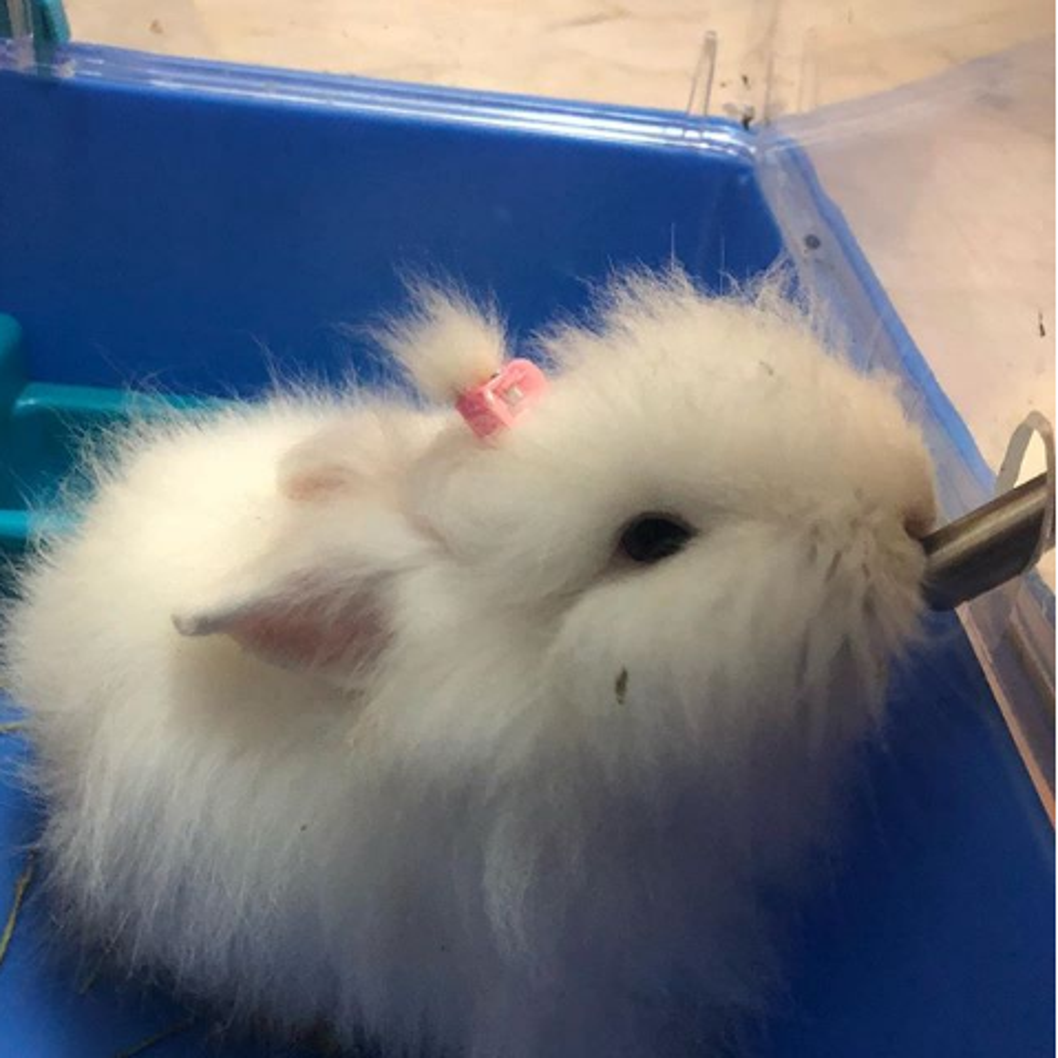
camera-to-spot at 184,559 distance (cm):
32
true distance the spot at 445,555 to the spot at 537,833 (cm):
4
the pink hair clip z-depth (cm):
29
viewer distance to the spot at 445,555 (cm):
29
the spot at 668,440 depth (cm):
27
dist the pink hair clip located at 502,398 to the spot at 184,559 (cm):
6
the spot at 537,833 depth estimate (cm):
29
